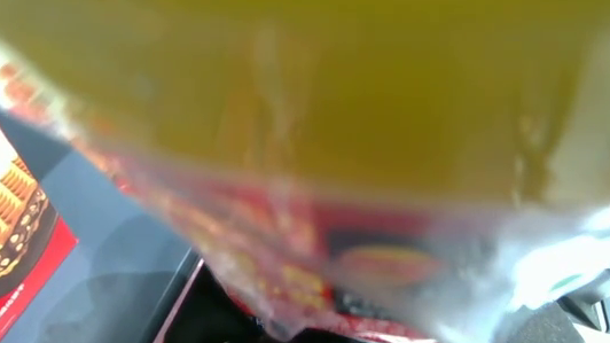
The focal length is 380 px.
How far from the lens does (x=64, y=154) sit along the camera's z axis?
0.289 m

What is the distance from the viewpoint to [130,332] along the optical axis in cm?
22.3

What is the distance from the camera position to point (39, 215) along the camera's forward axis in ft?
0.710

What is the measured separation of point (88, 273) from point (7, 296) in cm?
4.0

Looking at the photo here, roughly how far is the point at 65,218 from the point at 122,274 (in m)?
0.057

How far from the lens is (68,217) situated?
0.260 meters

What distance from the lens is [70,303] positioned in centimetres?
22.7

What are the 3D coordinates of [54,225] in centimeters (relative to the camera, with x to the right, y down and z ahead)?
(-14.6, 3.2, 23.0)

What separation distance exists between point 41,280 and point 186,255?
0.263 ft

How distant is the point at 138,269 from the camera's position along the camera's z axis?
9.74 inches

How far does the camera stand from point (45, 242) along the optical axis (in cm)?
22.5

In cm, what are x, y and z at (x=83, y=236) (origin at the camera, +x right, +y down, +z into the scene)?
(-14.3, 4.2, 25.3)

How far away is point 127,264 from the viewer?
248 millimetres

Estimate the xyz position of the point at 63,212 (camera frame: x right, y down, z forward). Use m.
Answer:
(-0.160, 0.027, 0.261)

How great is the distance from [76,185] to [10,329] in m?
0.098

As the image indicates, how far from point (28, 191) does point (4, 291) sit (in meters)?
0.054

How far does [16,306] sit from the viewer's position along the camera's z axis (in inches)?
8.48
